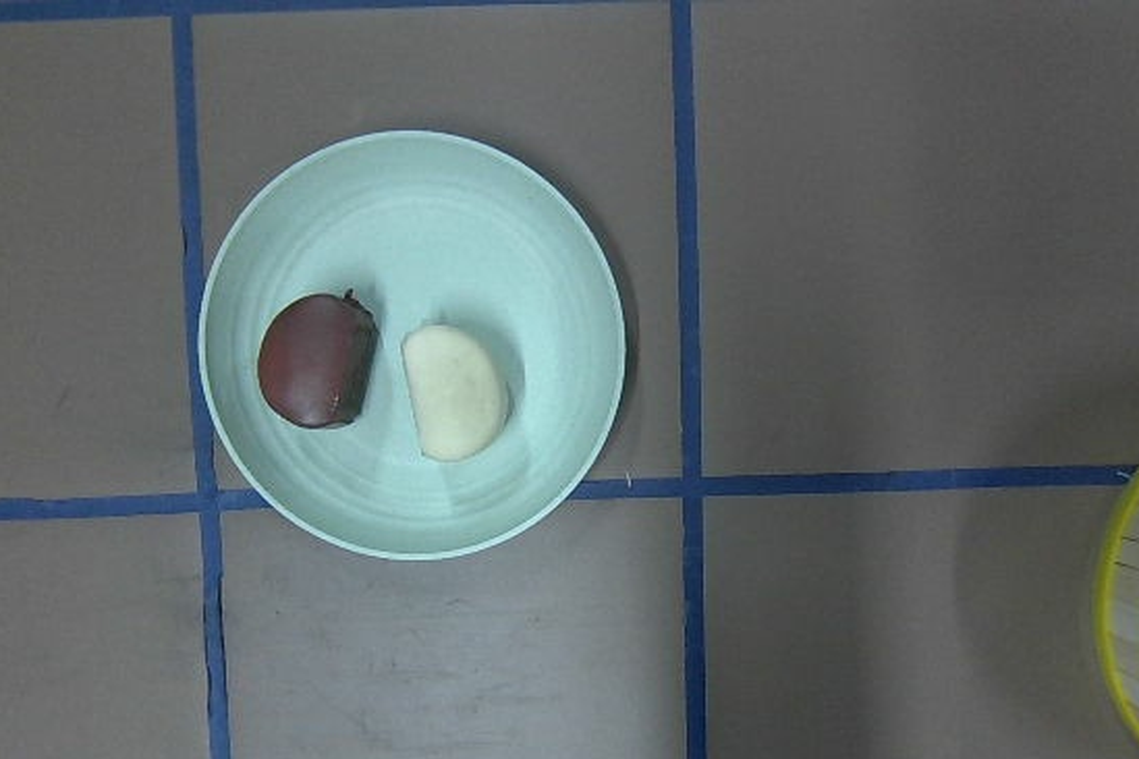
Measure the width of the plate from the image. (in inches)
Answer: 7.8 in
